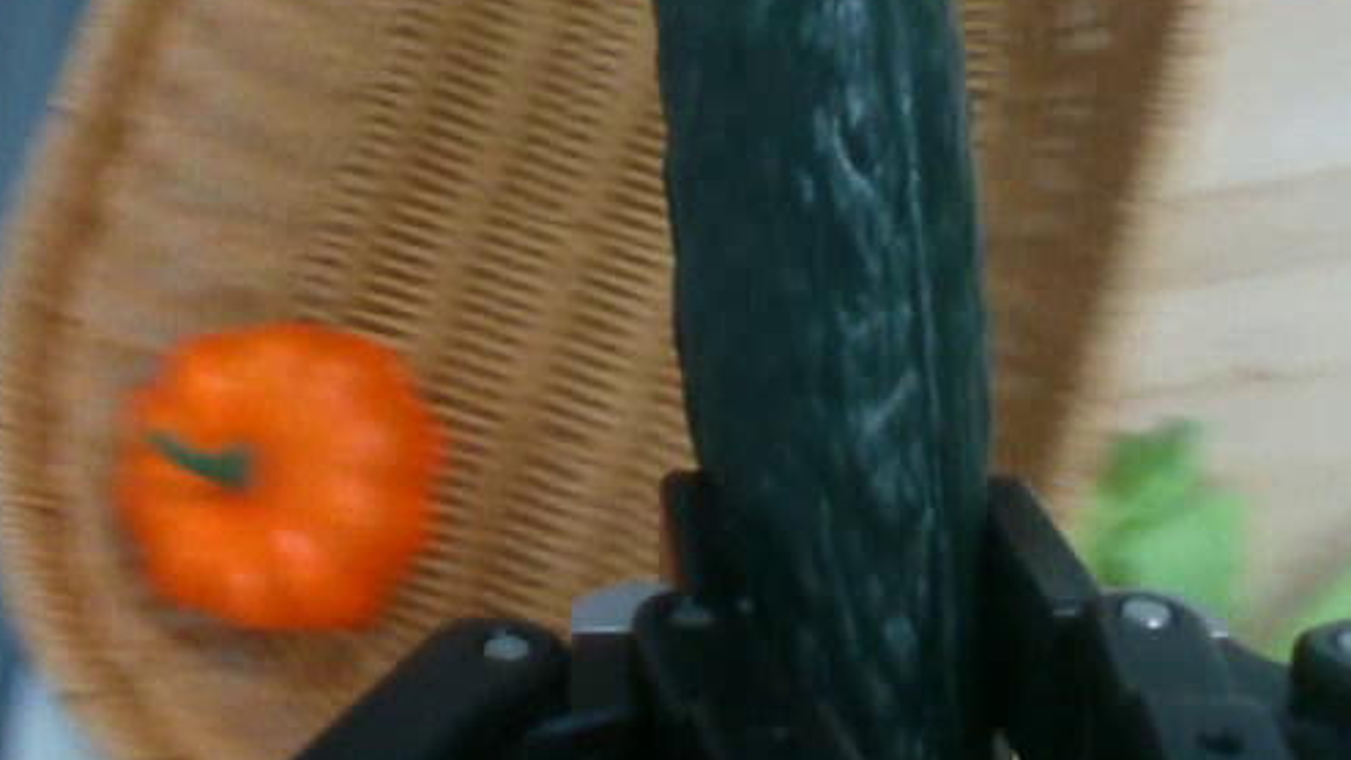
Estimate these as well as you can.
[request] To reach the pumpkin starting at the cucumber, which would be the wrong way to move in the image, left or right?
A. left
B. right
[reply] B
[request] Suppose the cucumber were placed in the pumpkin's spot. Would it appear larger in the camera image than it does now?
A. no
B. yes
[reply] A
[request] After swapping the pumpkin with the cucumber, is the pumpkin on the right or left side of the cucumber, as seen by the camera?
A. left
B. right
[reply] B
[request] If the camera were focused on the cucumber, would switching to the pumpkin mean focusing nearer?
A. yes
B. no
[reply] B
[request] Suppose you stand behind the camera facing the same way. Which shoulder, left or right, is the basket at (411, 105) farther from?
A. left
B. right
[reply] B
